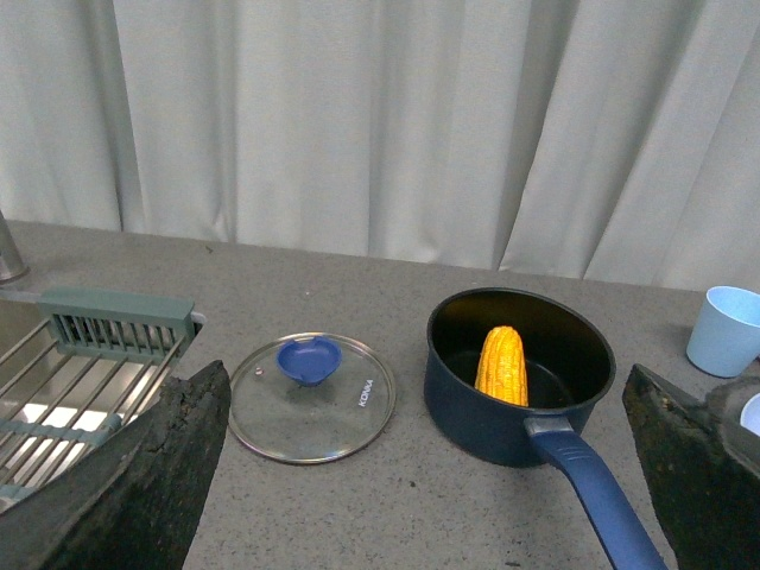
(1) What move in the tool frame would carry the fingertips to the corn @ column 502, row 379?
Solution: You'd move 10.0 centimetres to the right, 21.1 centimetres down and 24.7 centimetres forward.
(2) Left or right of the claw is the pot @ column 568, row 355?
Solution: Easy: right.
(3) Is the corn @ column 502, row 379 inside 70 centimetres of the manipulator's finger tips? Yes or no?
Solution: Yes
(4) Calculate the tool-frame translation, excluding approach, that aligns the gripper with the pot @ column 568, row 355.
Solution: To center the pot @ column 568, row 355 on the tool axis, the gripper moves 18.6 centimetres to the right and 23.5 centimetres down.
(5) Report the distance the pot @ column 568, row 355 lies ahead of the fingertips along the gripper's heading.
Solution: Approx. 31.3 centimetres.
